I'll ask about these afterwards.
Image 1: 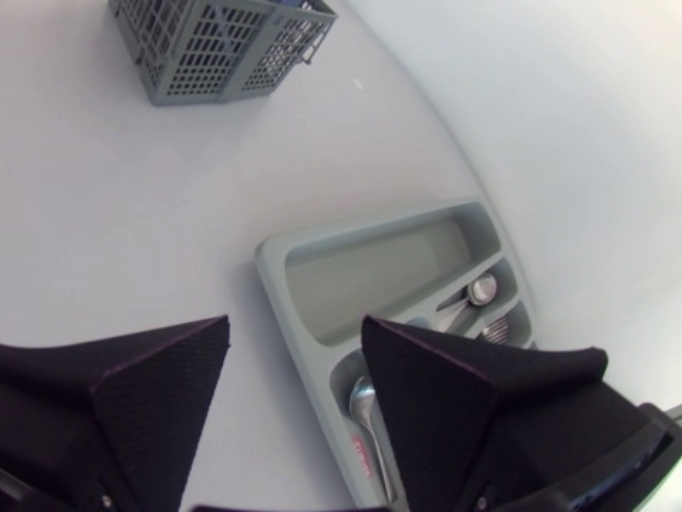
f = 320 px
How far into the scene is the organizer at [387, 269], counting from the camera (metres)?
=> Roughly 0.324 m
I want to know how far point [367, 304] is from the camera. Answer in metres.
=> Roughly 0.288 m
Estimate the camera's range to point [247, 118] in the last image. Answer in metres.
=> Roughly 0.284 m
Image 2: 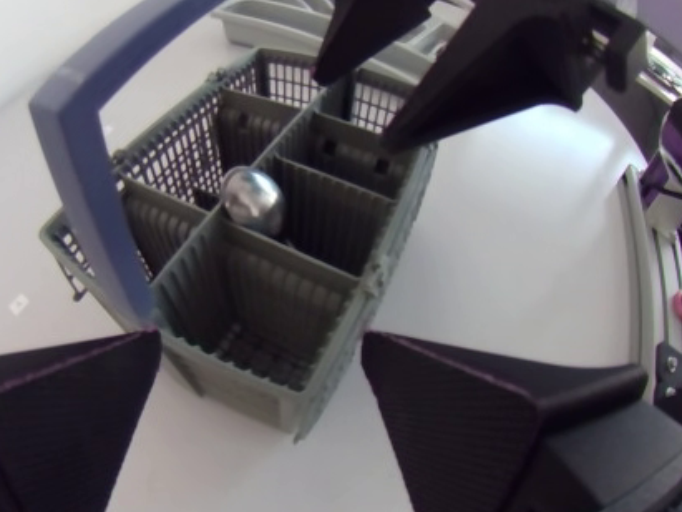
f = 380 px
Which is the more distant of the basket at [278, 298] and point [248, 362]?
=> Point [248, 362]
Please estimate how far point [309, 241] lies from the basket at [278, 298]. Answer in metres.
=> Roughly 0.053 m
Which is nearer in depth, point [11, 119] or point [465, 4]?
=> Point [11, 119]
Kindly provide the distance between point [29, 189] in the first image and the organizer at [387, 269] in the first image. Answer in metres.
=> Roughly 0.318 m
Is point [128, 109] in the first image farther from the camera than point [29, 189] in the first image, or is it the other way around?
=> Point [128, 109] in the first image
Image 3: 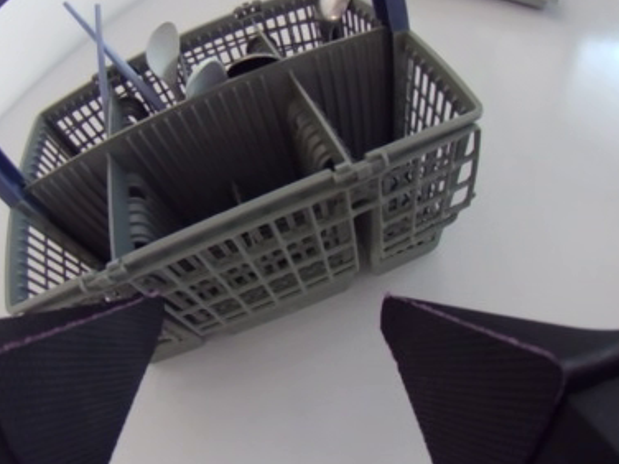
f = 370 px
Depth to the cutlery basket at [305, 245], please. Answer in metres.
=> Roughly 0.160 m
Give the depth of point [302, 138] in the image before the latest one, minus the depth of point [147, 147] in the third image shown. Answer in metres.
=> 0.051 m
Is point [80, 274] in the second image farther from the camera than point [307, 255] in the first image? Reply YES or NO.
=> NO
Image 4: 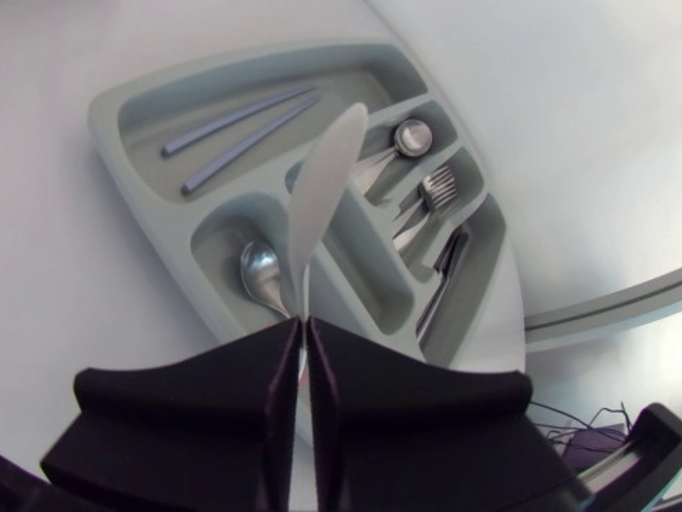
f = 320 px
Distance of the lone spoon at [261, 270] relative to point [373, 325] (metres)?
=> Roughly 0.074 m
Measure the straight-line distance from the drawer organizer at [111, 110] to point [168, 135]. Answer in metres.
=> Roughly 0.054 m
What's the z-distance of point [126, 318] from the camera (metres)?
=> Roughly 0.138 m
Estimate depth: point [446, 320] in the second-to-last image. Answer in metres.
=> Roughly 0.079 m
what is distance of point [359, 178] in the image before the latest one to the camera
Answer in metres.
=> Roughly 0.130 m
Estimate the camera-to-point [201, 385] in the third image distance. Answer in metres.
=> Roughly 0.212 m
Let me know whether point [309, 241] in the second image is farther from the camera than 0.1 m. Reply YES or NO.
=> YES
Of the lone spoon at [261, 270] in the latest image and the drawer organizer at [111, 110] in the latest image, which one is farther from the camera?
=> The lone spoon
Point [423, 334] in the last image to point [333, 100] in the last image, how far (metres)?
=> Roughly 0.242 m
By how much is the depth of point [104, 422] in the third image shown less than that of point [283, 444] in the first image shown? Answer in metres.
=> 0.121 m
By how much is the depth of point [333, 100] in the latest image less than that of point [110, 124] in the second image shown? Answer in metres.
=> 0.066 m
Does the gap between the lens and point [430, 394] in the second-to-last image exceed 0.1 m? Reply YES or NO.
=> NO
